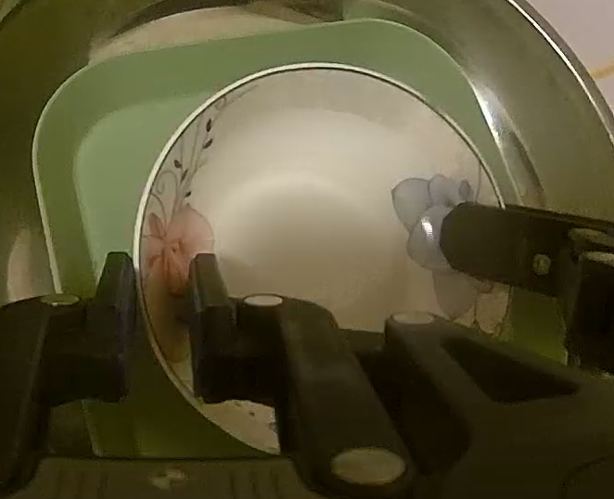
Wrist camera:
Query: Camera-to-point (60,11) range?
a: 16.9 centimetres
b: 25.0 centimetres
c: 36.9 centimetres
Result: a
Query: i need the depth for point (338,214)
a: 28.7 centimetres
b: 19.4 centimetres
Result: b
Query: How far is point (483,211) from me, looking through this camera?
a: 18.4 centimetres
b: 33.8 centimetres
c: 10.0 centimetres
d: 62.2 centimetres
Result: a
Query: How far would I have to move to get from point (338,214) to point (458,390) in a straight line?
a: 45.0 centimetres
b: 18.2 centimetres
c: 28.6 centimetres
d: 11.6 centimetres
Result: d
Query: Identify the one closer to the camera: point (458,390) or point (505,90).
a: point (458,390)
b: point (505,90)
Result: a
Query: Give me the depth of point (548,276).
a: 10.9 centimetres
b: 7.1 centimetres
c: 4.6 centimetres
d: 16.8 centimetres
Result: d
